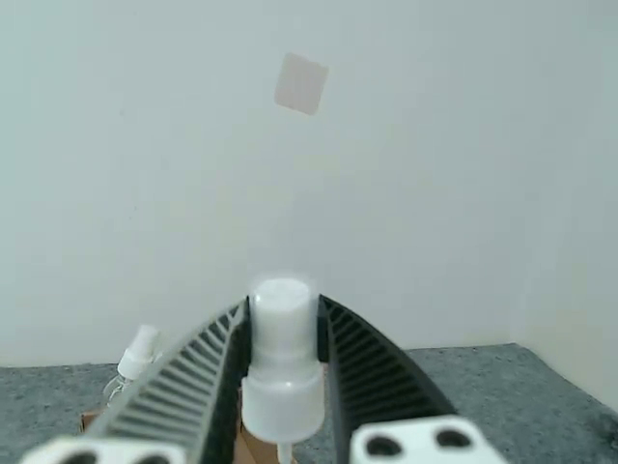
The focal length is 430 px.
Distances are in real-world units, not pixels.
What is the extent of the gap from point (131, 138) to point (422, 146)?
1.323ft

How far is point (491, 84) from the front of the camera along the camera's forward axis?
660 millimetres

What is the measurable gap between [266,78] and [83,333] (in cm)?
38.6

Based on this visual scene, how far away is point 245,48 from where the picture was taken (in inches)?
20.31

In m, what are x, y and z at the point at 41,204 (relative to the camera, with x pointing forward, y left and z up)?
(0.479, 0.292, 0.033)

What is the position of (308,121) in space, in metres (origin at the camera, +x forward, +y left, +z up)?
(0.571, -0.001, 0.148)

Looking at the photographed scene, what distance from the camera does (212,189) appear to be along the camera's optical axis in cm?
54.8

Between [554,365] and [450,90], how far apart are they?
556 millimetres

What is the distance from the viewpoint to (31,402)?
46.6cm

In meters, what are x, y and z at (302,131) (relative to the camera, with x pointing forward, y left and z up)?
(0.573, 0.006, 0.134)

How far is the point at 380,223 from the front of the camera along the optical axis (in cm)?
66.5

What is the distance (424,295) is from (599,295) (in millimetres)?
306

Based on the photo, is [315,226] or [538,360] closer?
[315,226]

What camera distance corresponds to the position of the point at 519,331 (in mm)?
878

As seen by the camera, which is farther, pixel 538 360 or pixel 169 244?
pixel 538 360

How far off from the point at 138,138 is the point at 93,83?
0.07 metres

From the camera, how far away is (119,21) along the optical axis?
0.46 m

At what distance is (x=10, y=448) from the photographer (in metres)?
0.40

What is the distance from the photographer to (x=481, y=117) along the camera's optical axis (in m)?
0.67

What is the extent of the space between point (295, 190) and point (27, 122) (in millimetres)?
314

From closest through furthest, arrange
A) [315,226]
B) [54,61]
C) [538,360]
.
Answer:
1. [54,61]
2. [315,226]
3. [538,360]

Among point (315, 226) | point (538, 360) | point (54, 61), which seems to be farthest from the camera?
point (538, 360)

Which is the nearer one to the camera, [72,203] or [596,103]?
[72,203]
